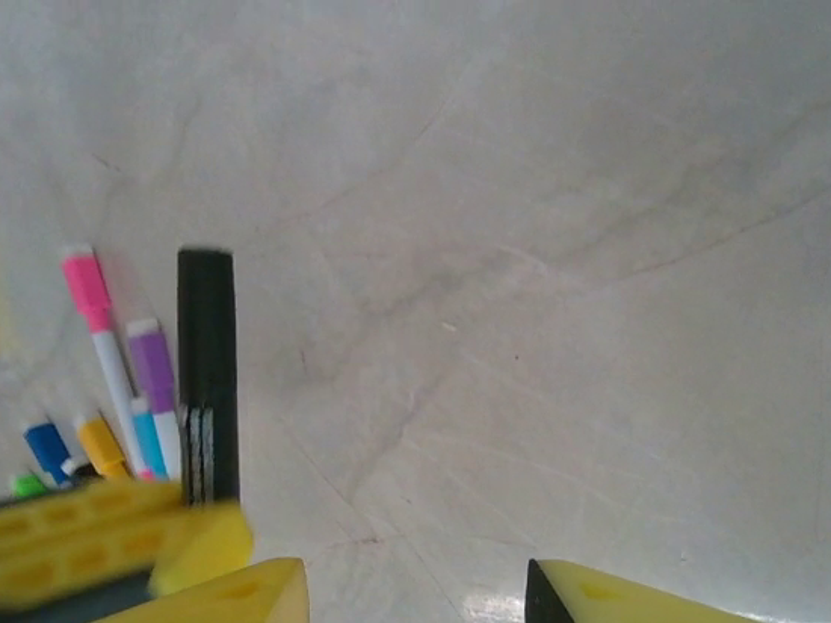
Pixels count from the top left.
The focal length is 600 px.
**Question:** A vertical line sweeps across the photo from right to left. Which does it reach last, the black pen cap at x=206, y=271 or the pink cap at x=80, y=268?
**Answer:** the pink cap

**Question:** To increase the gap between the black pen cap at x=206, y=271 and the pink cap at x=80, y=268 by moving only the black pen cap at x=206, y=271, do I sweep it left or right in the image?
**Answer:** right

